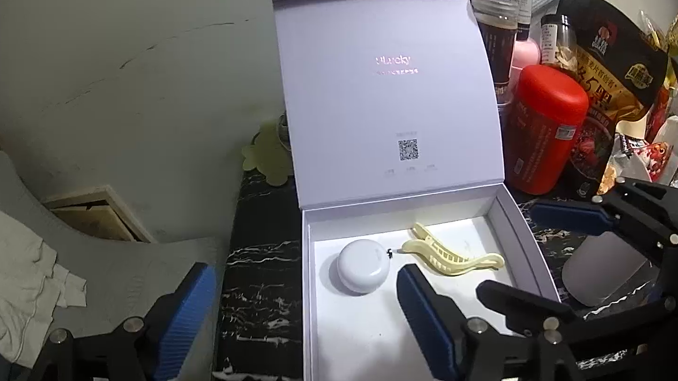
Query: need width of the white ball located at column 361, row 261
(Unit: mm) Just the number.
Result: 49
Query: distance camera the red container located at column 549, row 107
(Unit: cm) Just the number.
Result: 22.0
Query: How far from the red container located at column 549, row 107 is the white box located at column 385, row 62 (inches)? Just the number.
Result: 7.6
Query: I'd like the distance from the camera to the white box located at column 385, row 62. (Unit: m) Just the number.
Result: 0.255
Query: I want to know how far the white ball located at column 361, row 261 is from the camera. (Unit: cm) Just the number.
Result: 25.1
